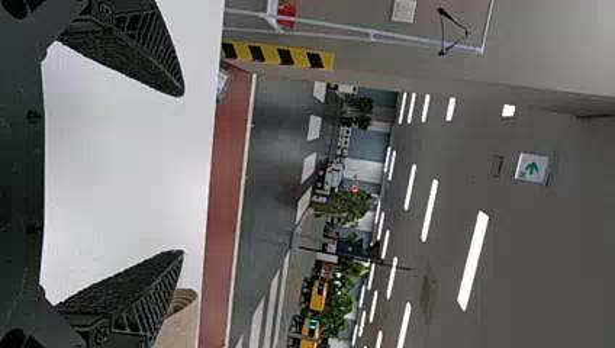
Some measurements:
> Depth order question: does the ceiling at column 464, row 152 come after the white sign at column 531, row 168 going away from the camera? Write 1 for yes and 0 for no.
1
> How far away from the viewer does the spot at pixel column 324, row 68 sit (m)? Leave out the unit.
1.93
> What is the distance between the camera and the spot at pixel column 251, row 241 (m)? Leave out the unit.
3.85
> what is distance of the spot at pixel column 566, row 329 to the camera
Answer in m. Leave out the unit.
2.19
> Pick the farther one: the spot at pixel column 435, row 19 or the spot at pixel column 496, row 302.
spot at pixel column 496, row 302
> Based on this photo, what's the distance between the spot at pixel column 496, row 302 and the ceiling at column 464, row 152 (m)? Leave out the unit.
2.36
